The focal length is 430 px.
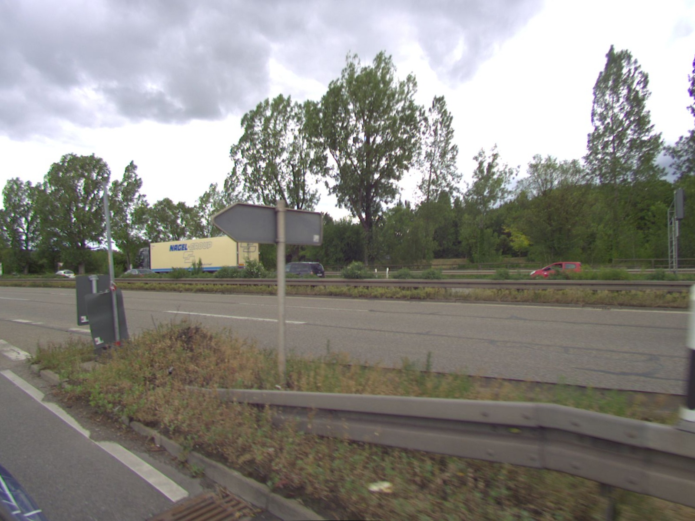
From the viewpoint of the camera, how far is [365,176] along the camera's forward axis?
42.8 metres

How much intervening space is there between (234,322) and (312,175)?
1796 inches

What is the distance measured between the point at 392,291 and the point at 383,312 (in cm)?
424

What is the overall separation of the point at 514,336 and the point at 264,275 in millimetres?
15980

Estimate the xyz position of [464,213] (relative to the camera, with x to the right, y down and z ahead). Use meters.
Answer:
(11.91, -4.68, 44.34)

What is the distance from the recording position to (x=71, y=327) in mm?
11223

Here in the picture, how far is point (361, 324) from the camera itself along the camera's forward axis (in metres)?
10.7

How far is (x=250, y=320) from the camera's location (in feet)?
38.8

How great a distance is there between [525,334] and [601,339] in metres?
1.27

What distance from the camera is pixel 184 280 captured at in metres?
26.4

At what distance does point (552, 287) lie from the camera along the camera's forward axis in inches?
566

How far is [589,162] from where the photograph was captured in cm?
3515

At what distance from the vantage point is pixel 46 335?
9.74m

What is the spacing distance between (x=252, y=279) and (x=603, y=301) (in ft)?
52.0

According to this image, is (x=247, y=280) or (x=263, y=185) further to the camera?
(x=263, y=185)

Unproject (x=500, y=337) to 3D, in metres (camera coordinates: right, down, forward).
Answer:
(2.96, 1.45, 8.44)

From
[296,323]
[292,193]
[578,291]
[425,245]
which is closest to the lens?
[296,323]

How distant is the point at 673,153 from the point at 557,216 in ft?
31.0

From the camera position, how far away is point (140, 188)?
252 feet

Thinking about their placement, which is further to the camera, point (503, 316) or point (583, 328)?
point (503, 316)

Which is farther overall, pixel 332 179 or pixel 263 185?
pixel 263 185

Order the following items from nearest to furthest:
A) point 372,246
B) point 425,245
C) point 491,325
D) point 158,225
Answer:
1. point 491,325
2. point 425,245
3. point 372,246
4. point 158,225

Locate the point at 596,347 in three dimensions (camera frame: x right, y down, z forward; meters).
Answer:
(4.09, 1.39, 7.20)
